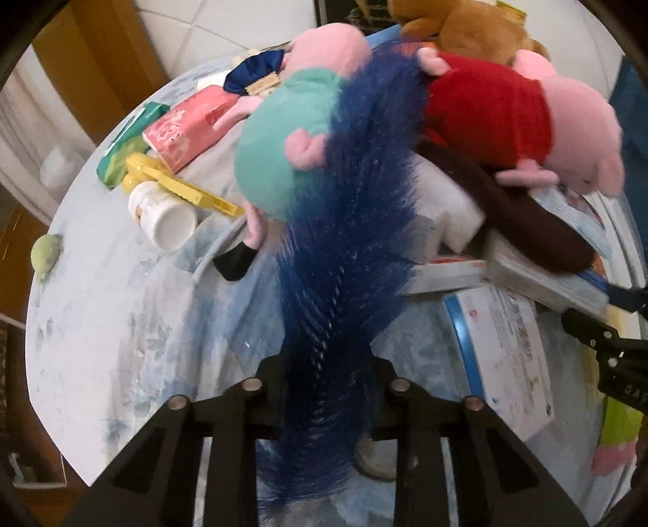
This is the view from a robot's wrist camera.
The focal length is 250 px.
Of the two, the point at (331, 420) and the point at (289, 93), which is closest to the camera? The point at (331, 420)
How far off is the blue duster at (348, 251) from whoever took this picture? 94 mm
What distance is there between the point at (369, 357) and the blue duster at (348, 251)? 44 mm
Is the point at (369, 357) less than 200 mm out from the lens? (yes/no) Yes
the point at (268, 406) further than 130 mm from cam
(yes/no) No
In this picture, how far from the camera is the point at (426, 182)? 145 mm
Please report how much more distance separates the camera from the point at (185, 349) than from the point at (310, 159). 39 mm
